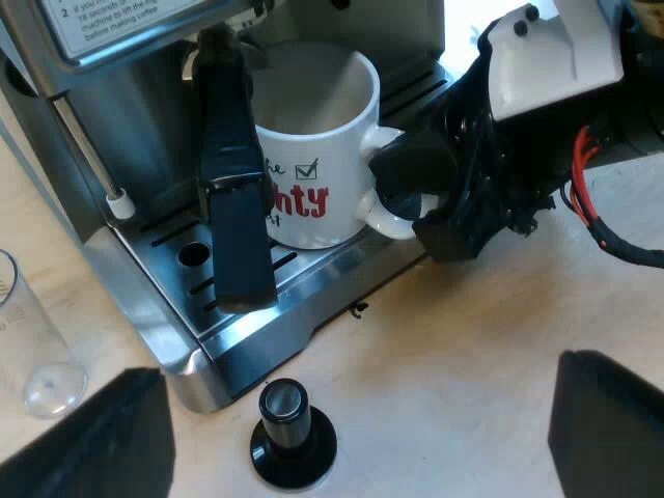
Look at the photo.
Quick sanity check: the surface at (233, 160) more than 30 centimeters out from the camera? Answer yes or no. no
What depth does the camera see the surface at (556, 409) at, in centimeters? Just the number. 12
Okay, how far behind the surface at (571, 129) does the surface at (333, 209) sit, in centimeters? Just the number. 11
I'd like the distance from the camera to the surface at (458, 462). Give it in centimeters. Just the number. 36
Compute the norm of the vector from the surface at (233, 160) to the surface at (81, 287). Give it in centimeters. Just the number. 26
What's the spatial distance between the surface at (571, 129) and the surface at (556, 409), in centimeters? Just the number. 15
